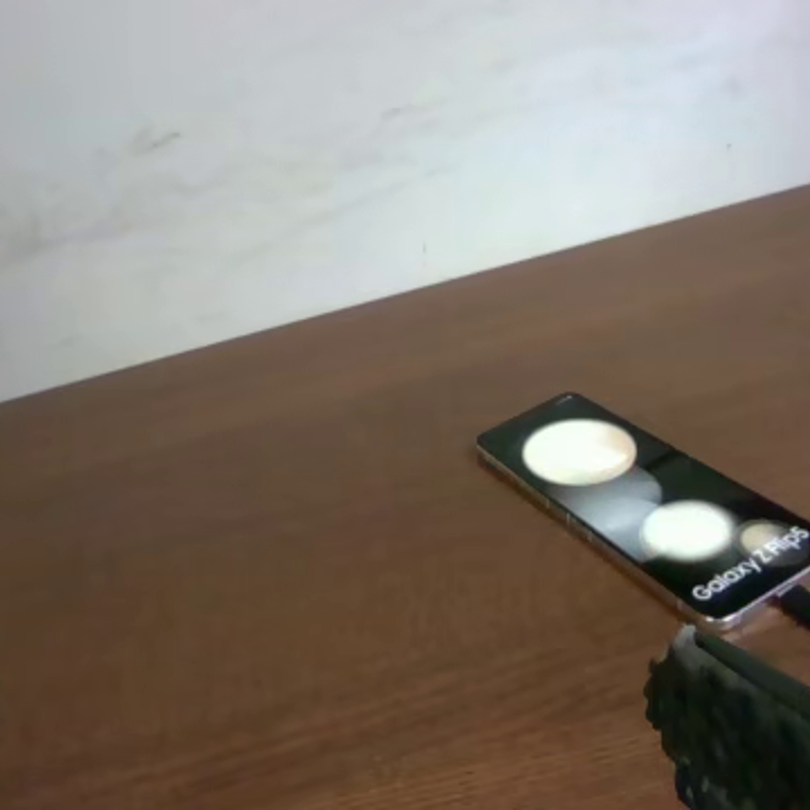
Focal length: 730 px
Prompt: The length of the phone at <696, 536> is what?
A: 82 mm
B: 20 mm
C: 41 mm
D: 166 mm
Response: D

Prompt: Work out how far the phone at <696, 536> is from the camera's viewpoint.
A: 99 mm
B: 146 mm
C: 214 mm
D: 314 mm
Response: D

